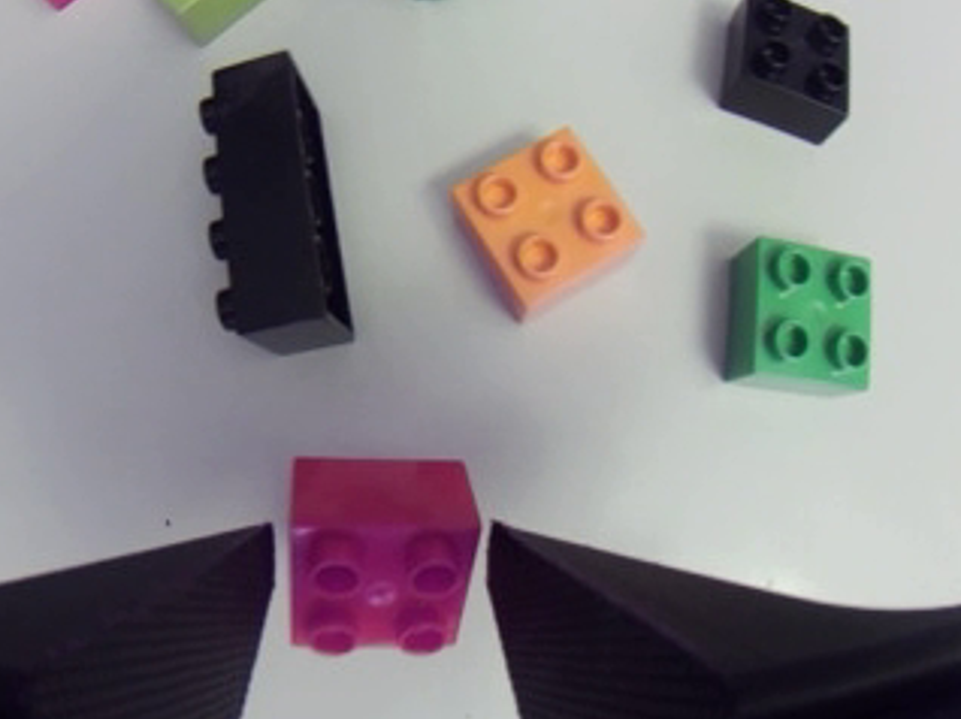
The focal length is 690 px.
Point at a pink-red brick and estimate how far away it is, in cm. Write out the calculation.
Location: (382, 554)
Opposite edges: (291, 555), (472, 555)
Apparent size = 472 - 291 = 181 px
Physical size: about 3.7 cm
Distance = focal length * physical size / apparent size = 690 * 3.7 / 181 = 14.1 cm
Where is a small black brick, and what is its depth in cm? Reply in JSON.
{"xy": [781, 58], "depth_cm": 14.0}
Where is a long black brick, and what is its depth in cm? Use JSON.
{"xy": [273, 200], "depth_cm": 13.8}
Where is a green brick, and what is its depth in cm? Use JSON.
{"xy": [796, 315], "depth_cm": 13.3}
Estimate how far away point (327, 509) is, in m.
0.13
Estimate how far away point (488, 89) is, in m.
0.17
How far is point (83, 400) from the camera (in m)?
0.17
